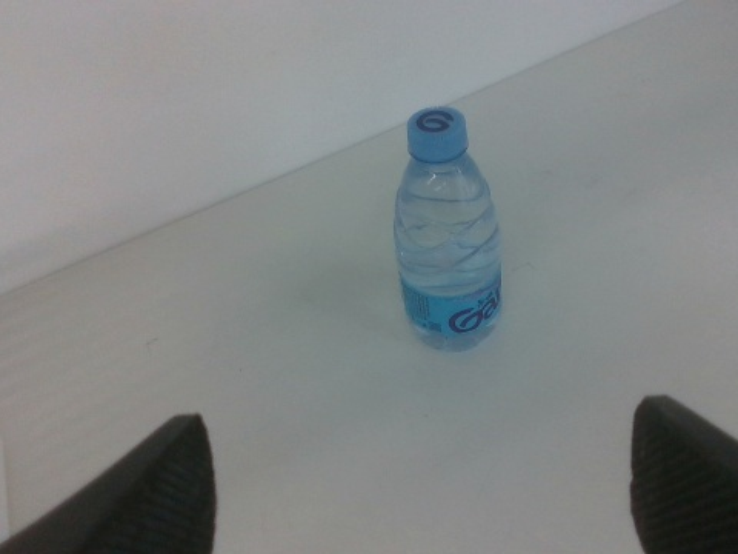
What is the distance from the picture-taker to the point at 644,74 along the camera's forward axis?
26.99 inches

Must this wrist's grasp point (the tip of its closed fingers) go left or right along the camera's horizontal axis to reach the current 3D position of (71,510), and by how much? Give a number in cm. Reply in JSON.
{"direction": "left", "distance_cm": 4.6}

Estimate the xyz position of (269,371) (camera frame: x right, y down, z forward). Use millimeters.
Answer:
(-70, 67, 497)

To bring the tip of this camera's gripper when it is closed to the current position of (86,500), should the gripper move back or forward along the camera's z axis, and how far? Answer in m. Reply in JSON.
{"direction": "back", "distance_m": 0.030}

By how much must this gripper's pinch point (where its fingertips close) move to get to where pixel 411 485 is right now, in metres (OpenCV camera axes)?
(0.015, 0.092, 0.294)

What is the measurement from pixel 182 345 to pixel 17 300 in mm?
167

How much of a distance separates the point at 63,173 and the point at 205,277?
0.130 m

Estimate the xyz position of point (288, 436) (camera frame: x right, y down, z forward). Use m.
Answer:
(-0.052, 0.103, 0.453)

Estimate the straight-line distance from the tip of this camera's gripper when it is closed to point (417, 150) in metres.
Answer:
0.266

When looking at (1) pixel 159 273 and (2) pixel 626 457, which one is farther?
(1) pixel 159 273

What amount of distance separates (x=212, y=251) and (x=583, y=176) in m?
0.324

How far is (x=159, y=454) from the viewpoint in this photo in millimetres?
100

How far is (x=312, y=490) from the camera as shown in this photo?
16.59 inches

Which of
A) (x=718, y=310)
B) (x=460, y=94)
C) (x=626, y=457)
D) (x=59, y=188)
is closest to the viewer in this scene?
(x=626, y=457)

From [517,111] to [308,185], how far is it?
218 millimetres

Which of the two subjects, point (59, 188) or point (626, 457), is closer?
point (626, 457)

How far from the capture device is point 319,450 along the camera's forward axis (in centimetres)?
44.2

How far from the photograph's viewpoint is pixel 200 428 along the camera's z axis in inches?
4.42

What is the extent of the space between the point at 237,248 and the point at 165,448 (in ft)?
1.667

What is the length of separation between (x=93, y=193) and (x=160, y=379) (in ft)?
0.527

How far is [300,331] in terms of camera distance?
51.9 centimetres

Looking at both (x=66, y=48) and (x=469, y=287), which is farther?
(x=66, y=48)

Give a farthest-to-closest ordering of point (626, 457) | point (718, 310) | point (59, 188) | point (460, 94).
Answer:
point (460, 94) > point (59, 188) > point (718, 310) > point (626, 457)

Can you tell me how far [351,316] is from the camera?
1.714ft

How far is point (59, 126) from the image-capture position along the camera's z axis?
514 millimetres

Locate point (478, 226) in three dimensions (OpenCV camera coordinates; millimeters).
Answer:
(63, -29, 395)

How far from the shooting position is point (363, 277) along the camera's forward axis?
550mm
